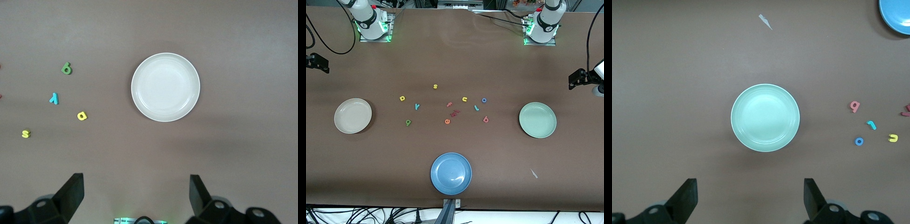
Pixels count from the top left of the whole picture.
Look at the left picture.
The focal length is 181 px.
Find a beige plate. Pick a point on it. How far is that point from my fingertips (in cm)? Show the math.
Where the fingertips would meet: pixel (138, 178), depth ≈ 16.4 cm
Beige plate: pixel (165, 87), depth ≈ 53.9 cm
Forward = object depth - fingertip depth = 53.9 - 16.4 = 37.5 cm
Right of the fingertips ≈ 5.7 cm
Down from the fingertips ≈ -13.5 cm
Distance = √(forward² + right² + down²) = √(37.5² + 5.7² + (-13.5)²) = 40.3 cm
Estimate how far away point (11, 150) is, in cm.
58.7
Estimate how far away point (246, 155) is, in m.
0.596
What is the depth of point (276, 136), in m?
0.581
